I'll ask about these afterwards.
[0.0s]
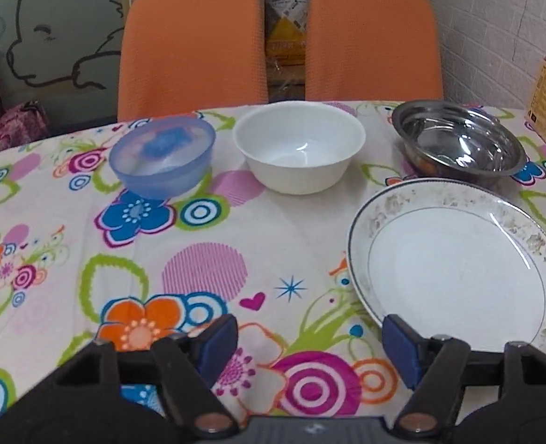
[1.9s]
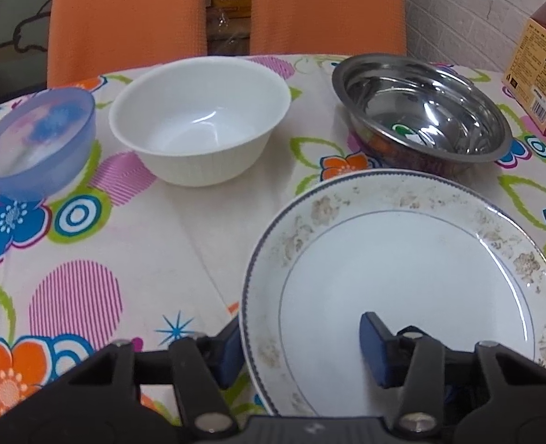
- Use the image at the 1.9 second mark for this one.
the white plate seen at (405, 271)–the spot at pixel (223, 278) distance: 9.7 cm
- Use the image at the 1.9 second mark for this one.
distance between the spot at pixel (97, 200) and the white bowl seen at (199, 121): 9.4 cm
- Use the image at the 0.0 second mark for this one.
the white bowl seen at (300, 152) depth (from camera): 34.0 cm
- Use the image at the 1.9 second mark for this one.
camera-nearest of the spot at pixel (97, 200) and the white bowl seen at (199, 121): The spot at pixel (97, 200)
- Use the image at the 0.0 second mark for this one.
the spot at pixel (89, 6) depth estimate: 102.7 cm
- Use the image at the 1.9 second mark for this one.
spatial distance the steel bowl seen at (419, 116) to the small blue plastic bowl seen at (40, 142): 32.4 cm
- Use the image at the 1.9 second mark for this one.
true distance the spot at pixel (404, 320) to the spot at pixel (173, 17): 69.1 cm
